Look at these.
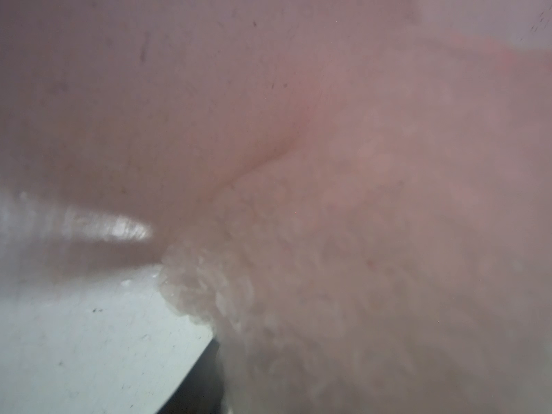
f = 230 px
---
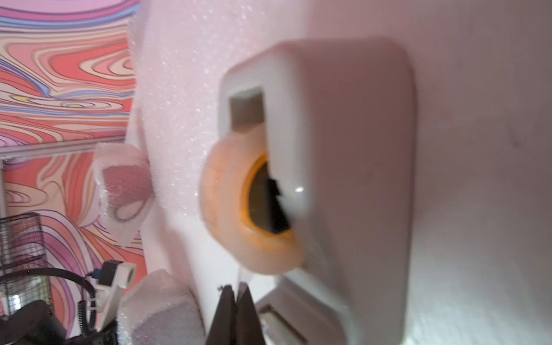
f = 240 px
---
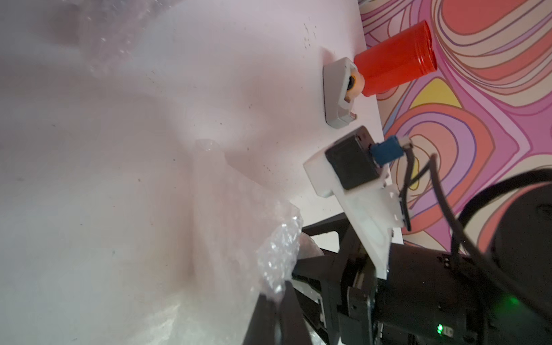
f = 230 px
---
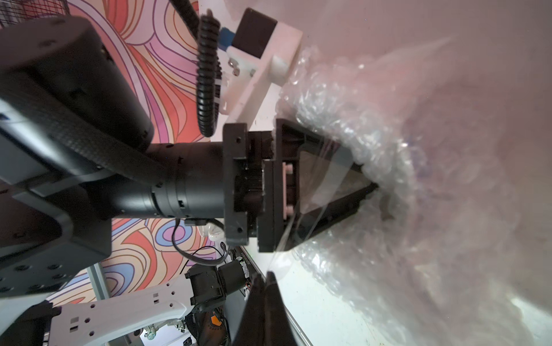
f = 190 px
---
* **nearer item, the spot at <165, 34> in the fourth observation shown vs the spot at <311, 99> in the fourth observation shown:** the spot at <311, 99> in the fourth observation shown
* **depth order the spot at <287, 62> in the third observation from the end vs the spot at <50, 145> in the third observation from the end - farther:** the spot at <50, 145> in the third observation from the end
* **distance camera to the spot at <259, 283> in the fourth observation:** 9 cm
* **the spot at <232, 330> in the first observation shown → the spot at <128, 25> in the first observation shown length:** 8 cm
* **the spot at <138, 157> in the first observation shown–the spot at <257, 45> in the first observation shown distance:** 5 cm
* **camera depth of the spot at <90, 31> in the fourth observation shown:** 9 cm
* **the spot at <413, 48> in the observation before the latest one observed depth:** 47 cm
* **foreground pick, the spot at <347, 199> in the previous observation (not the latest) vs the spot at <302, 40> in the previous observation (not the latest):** the spot at <347, 199> in the previous observation (not the latest)
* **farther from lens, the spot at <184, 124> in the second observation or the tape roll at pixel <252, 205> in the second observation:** the spot at <184, 124> in the second observation
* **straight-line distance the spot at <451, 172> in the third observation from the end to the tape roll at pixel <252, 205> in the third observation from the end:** 6 cm
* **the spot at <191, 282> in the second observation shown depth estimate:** 35 cm
